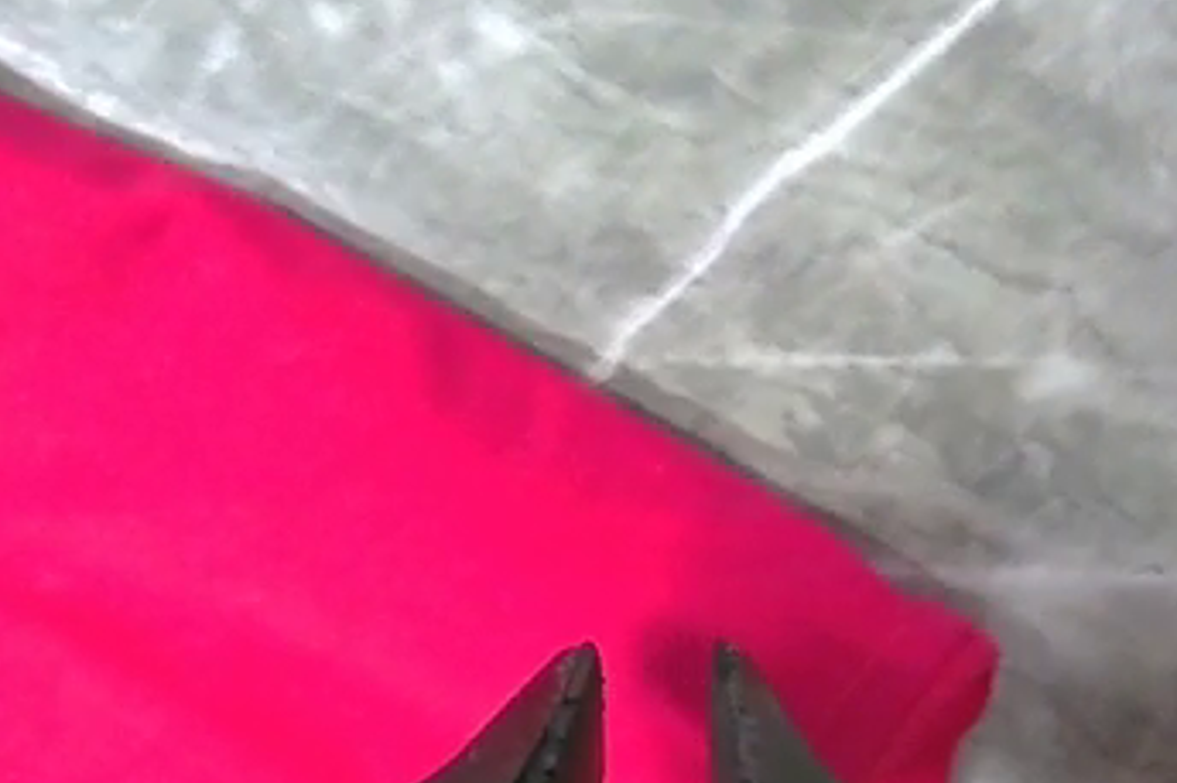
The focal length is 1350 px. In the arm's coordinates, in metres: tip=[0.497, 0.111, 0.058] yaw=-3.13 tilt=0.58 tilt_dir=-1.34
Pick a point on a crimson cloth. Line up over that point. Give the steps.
Crimson cloth: pixel (66, 535)
Spot straight below the gripper: (696, 575)
Offset right in the image ≈ -0.090 m
Offset up in the image ≈ 0.002 m
Image right, in the arm's axes = (cos(yaw), sin(yaw)) = (cos(-3.13), sin(-3.13)) = (-1.000, -0.012)
Image up, in the arm's axes = (-sin(yaw), cos(yaw)) = (0.012, -1.000)
Move = offset right × image right + offset up × image up = -0.090 × (-1.000, -0.012) + 0.002 × (0.012, -1.000) = (0.090, -0.001) m
New position = tip + move = (0.497, 0.111) + (0.090, -0.001) = (0.587, 0.110) m
Distance to move = √(0.090² + (-0.001)²) = 0.090 m
Lined up to begin with (within 0.02 m)? 0.090 ≥ 0.02, so no
